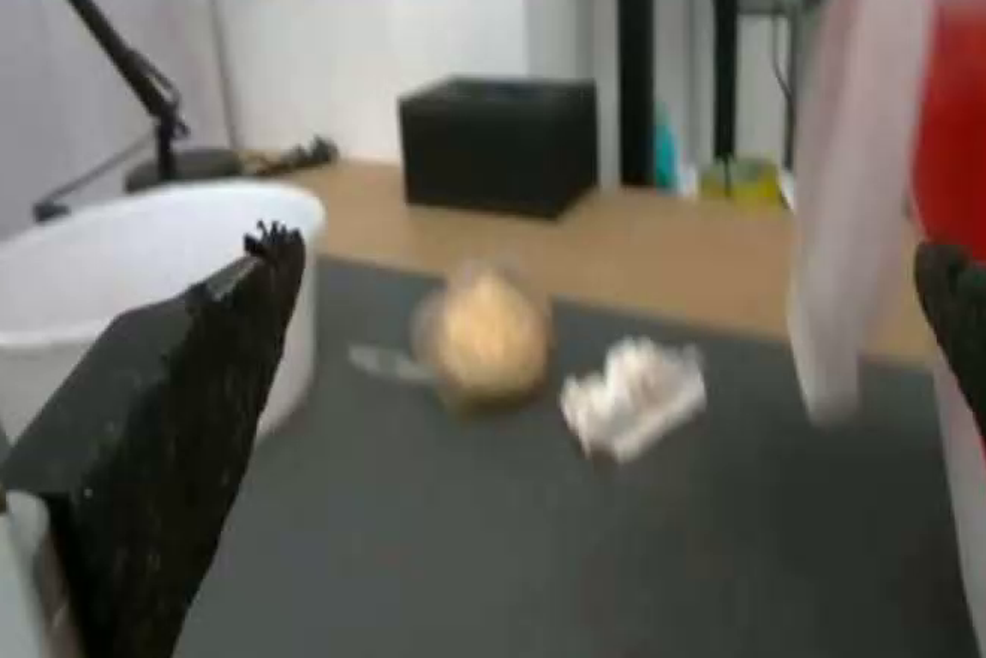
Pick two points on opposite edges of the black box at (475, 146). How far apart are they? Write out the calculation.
Real span ≈ 22.3 cm
Endpoints: (401, 143), (597, 151)
Apparent span = √((597 − 401)² + (151 − 143)²) = 196 px
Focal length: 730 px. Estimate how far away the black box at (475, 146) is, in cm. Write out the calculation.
Distance = focal length × real span / apparent span = 730 × 22.3 / 196 = 83.1 cm
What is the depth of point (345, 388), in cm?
51.7
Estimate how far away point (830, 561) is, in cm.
36.2
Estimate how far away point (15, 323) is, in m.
0.481
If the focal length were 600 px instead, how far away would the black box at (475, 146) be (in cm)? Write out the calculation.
Distance = focal length × real span / apparent span = 600 × 22.3 / 196 = 68.3 cm
